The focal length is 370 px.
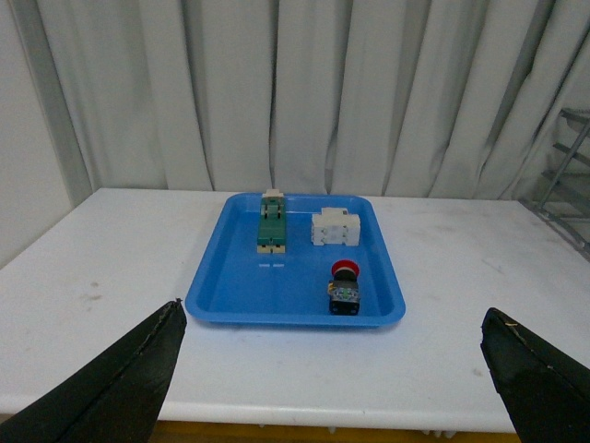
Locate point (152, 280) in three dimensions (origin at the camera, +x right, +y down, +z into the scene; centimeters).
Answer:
(-20.2, 7.6, 52.2)

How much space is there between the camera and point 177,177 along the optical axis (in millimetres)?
737

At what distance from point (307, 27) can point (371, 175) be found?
11.38 inches

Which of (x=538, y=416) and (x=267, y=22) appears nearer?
(x=538, y=416)

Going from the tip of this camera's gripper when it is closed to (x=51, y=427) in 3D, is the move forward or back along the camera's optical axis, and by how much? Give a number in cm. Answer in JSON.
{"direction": "back", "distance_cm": 4.3}

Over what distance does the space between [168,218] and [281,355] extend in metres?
0.37

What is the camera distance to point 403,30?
579mm

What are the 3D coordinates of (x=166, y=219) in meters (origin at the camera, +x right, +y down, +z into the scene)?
(-0.233, -0.014, 0.669)

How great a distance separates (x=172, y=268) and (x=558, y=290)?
56.2 centimetres

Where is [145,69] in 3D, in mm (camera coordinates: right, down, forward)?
(-256, -269, 625)

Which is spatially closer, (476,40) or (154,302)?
(154,302)

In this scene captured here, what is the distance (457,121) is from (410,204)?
0.18 metres

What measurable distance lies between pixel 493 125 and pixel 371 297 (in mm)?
423

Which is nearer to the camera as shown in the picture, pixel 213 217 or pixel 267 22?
pixel 267 22

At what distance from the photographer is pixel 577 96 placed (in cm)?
61.8

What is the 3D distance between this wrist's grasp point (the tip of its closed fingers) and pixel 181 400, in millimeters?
325

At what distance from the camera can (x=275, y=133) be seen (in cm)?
68.5

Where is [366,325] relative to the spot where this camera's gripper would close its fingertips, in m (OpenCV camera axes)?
(0.073, 0.090, 0.316)

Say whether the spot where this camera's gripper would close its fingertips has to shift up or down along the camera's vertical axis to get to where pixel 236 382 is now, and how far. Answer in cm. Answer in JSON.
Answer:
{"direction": "down", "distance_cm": 14.0}

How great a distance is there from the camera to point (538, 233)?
0.66 meters

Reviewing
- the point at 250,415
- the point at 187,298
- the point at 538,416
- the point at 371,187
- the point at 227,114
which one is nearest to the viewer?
the point at 538,416

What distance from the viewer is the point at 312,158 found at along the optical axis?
2.300 ft

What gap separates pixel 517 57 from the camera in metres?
0.59

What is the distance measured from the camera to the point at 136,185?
760 mm

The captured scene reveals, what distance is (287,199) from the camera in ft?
2.24

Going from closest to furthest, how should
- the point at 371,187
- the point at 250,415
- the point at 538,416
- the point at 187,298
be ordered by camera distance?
the point at 538,416 → the point at 250,415 → the point at 187,298 → the point at 371,187

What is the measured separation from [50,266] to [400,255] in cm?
53.8
